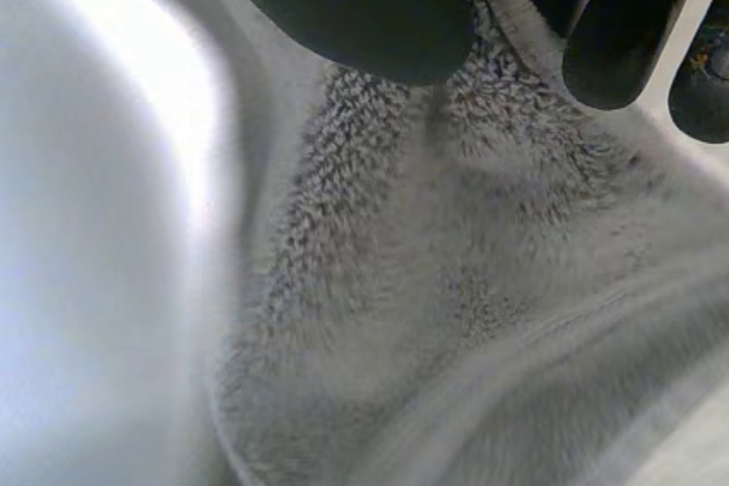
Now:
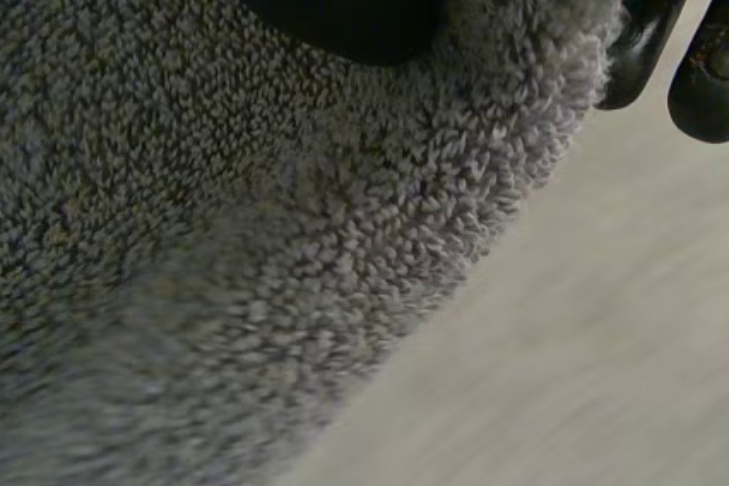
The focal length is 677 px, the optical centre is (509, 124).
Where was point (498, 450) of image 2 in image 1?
out of view
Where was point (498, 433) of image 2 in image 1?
out of view
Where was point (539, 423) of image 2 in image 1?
out of view
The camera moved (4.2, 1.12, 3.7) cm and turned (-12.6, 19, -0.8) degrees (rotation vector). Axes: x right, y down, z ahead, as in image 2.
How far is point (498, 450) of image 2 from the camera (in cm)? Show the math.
In image 1: out of view, so can't triangulate
Depth by eye ≈ 58.3 cm
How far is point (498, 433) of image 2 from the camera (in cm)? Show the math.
In image 1: out of view, so can't triangulate
Depth by eye ≈ 58.3 cm
